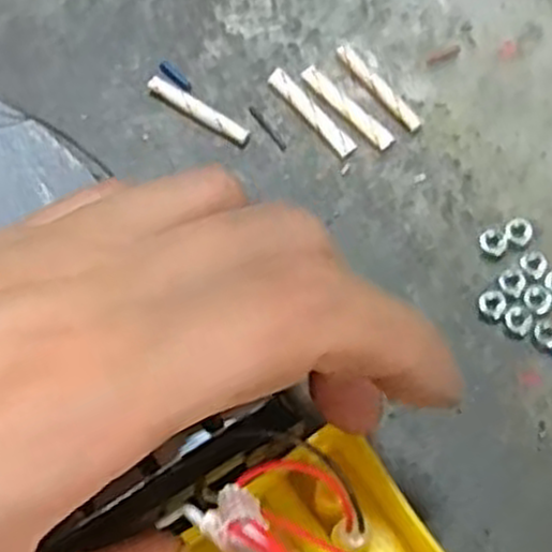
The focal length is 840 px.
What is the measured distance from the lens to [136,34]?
237 millimetres

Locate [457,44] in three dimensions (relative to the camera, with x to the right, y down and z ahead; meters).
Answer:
(0.048, -0.061, 0.242)

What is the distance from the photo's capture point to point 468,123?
0.234 meters

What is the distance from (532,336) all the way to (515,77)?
2.86 inches

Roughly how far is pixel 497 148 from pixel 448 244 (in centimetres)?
3.1

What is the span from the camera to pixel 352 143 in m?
0.229

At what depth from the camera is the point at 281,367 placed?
12.7 cm

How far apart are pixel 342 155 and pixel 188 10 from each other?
0.198 feet

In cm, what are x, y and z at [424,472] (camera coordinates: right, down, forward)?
(3.6, 4.7, 20.0)

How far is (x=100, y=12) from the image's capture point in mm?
237

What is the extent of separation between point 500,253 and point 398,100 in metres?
0.049

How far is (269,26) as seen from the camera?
0.240m

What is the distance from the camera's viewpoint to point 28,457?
4.53 inches

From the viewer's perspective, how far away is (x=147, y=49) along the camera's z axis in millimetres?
234

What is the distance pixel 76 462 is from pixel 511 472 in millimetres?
121

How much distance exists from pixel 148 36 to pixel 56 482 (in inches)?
5.98

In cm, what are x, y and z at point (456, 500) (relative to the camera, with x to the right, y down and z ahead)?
(4.3, 5.3, 19.8)

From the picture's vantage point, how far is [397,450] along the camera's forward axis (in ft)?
0.659
